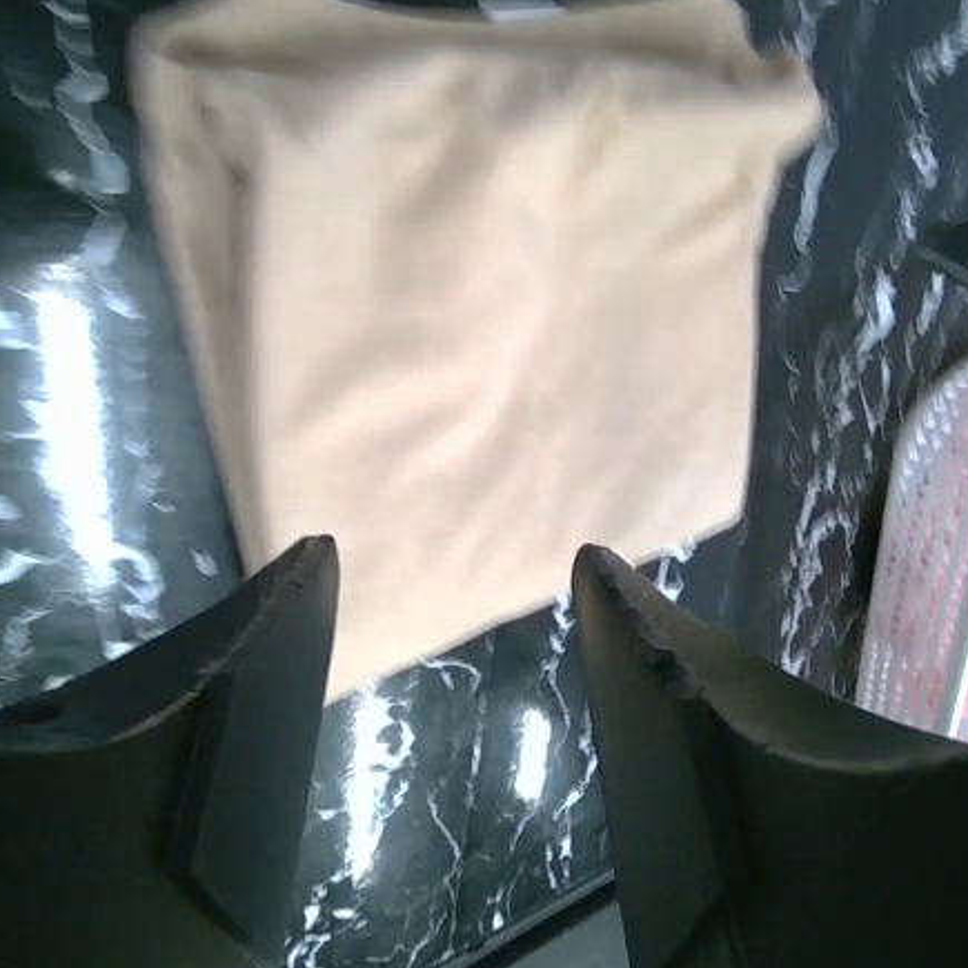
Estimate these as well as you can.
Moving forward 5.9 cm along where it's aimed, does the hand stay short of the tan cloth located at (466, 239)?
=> Yes
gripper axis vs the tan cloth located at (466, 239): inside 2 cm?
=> No
